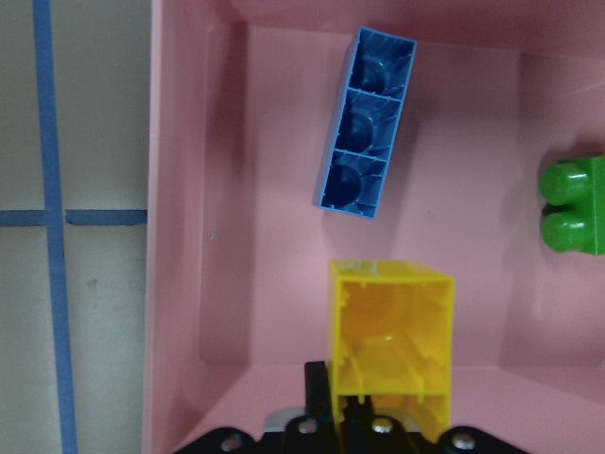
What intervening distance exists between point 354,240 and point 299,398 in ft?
0.348

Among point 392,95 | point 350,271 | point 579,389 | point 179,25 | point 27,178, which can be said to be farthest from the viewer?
point 579,389

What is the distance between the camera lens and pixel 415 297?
0.151m

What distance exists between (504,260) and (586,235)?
0.173 ft

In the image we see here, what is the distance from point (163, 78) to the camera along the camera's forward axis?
0.590 feet

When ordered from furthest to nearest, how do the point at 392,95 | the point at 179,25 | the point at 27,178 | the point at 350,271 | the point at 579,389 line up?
the point at 579,389 → the point at 27,178 → the point at 392,95 → the point at 179,25 → the point at 350,271

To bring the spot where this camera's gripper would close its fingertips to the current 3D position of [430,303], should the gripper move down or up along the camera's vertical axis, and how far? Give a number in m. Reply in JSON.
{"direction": "up", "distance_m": 0.033}

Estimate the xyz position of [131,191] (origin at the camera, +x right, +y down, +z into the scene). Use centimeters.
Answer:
(-11.1, -2.4, 28.0)

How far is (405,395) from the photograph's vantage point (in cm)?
13.9

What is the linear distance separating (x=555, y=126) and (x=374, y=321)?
0.235m

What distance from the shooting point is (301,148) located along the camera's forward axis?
28.6cm

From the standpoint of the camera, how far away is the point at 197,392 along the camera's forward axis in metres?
0.259

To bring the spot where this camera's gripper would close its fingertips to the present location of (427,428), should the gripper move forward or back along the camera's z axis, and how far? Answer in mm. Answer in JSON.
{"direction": "back", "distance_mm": 24}

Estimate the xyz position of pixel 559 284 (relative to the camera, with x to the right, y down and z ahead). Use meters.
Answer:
(0.184, 0.040, 0.317)

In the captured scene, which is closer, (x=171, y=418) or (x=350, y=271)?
(x=350, y=271)

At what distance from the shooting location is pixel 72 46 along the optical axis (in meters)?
0.267

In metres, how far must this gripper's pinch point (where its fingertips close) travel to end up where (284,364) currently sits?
0.145

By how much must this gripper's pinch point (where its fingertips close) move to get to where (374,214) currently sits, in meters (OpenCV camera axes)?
(0.027, -0.066, 0.086)

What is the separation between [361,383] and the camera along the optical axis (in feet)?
0.439

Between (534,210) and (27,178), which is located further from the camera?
(534,210)

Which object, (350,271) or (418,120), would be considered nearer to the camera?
(350,271)

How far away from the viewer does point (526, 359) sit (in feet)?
1.053

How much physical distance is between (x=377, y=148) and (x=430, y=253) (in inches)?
3.66

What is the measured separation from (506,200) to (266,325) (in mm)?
187

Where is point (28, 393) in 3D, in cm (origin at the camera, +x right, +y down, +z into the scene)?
(-18.2, 10.9, 28.8)

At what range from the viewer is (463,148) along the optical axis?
0.298m

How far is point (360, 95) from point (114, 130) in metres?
0.154
